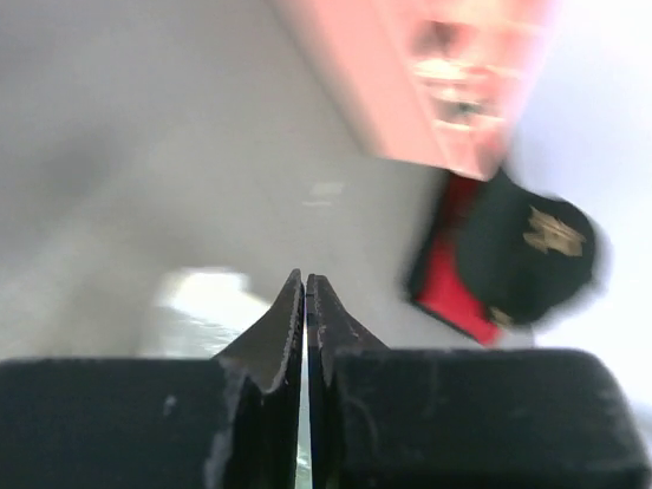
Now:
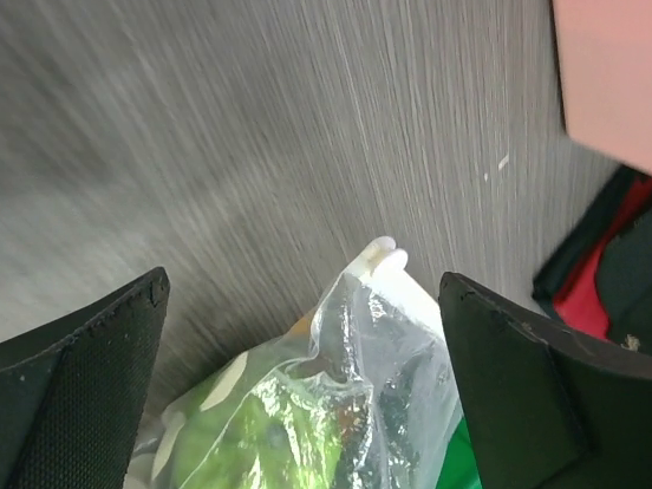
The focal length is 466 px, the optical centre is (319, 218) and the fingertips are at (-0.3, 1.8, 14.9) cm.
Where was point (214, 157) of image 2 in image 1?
[39, 218]
